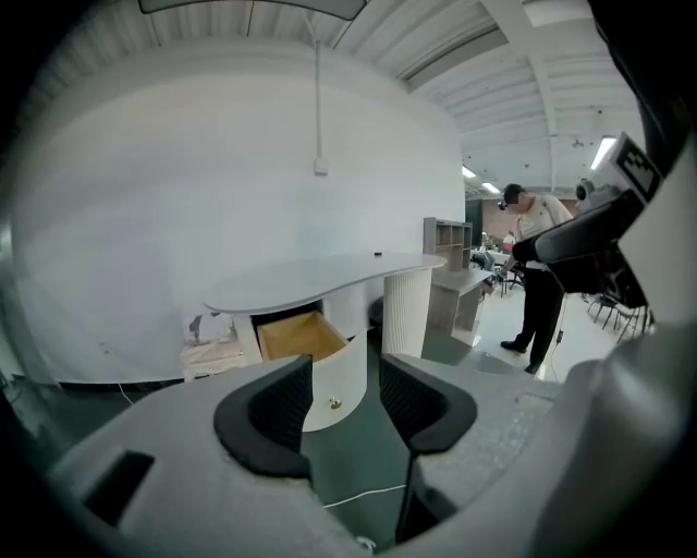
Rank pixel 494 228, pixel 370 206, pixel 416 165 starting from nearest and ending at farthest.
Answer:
pixel 370 206 → pixel 416 165 → pixel 494 228

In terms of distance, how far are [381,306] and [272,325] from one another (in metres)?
0.996

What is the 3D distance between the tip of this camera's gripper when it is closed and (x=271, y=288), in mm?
484

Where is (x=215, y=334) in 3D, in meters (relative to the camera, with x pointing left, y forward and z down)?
(0.677, 0.684, 0.288)

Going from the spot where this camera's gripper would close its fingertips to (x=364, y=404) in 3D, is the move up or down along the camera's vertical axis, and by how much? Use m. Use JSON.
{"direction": "down", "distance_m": 0.692}

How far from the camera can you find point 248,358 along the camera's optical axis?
22.06 inches

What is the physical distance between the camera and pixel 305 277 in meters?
0.629

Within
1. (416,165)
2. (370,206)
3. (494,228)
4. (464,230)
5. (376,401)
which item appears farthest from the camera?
(494,228)

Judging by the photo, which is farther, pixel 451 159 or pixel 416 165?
pixel 451 159

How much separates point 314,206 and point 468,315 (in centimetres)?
216.6

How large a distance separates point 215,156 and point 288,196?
0.487 meters

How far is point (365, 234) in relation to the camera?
121.2cm

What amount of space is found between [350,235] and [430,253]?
88.7cm

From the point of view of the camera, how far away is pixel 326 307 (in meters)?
0.634

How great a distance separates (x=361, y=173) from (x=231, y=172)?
2.782 feet

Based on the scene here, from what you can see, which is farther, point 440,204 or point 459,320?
point 459,320

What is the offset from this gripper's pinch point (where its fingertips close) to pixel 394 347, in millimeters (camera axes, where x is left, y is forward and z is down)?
(-309, 942, 420)

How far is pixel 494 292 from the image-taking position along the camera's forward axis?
288.5cm

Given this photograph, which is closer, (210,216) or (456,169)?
(210,216)

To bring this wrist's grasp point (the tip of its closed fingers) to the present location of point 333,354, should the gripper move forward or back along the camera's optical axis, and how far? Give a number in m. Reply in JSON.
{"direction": "forward", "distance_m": 0.191}

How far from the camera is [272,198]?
0.852m

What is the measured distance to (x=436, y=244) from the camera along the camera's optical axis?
1.478 metres

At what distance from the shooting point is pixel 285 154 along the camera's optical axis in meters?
0.819

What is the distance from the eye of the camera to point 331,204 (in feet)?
3.394

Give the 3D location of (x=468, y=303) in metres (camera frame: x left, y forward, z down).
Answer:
(-1.524, 1.803, 0.327)

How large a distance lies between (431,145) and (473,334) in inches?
91.21

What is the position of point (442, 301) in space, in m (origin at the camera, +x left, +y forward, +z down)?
(-0.922, 1.475, 0.231)
